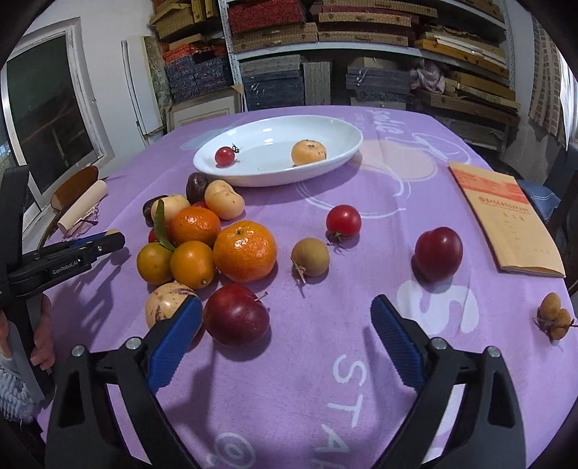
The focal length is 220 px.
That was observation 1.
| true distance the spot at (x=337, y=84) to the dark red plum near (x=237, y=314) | 1523 mm. |
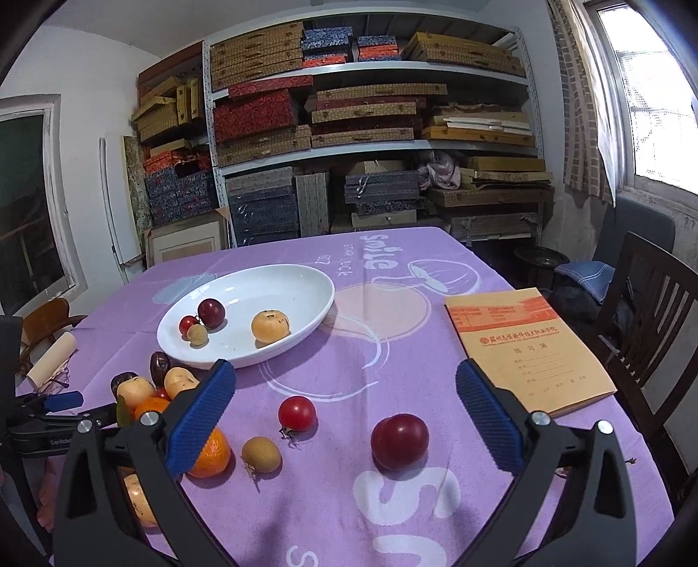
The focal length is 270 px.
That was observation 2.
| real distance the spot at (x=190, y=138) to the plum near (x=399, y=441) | 2149 mm. |
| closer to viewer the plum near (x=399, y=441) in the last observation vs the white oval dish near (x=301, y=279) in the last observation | The plum. |
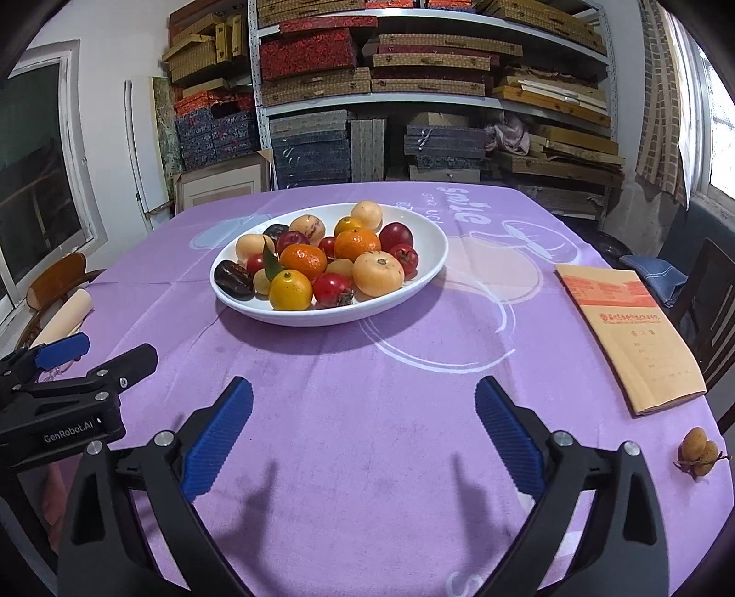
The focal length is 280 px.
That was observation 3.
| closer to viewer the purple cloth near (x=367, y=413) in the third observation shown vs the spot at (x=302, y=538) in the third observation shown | The spot at (x=302, y=538) in the third observation shown. |
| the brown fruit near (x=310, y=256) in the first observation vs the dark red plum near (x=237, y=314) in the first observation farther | The brown fruit. |
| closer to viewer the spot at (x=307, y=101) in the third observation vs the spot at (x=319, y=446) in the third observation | The spot at (x=319, y=446) in the third observation. |
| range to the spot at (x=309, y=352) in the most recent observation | 218 mm. |
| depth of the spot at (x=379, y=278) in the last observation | 234 mm. |
